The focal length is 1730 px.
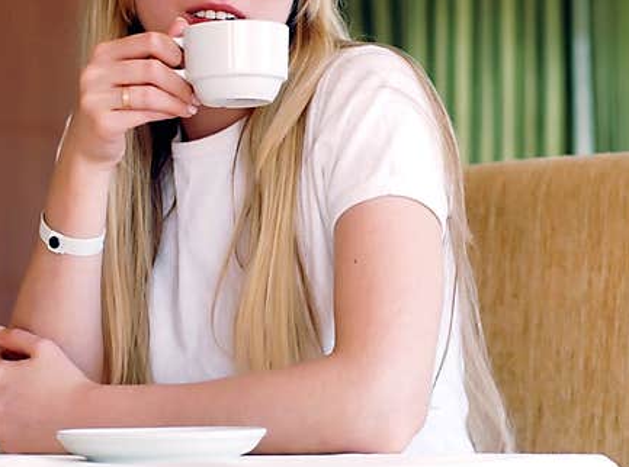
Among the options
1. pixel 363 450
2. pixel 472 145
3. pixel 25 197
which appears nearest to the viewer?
pixel 363 450

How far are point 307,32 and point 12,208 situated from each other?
9.60ft

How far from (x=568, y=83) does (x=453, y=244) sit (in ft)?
14.7

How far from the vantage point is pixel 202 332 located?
160cm

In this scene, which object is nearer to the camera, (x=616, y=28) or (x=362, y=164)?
(x=362, y=164)

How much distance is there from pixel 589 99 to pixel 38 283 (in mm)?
4673

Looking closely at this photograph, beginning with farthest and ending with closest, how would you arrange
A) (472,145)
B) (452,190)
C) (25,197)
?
(472,145), (25,197), (452,190)

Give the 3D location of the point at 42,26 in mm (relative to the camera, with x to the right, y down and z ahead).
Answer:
(-719, -548, 4550)

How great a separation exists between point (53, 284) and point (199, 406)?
34 cm

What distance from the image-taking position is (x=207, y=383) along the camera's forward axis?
129 cm

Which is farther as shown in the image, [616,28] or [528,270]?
[616,28]

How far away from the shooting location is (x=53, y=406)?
133cm

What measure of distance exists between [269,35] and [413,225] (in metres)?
0.20

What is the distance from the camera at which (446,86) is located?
5.62 metres

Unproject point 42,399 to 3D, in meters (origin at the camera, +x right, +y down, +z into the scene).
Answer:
(-0.21, 0.13, 1.34)

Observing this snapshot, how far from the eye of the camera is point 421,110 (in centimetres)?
154

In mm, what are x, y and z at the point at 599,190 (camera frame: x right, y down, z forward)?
(259, -39, 1593)

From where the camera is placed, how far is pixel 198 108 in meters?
1.58

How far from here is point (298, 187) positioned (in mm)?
1550

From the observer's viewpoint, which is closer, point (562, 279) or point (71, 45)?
point (562, 279)

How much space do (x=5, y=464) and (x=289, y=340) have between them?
1.60 ft

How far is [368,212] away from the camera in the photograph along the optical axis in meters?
1.39

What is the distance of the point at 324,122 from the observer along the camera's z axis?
60.8 inches
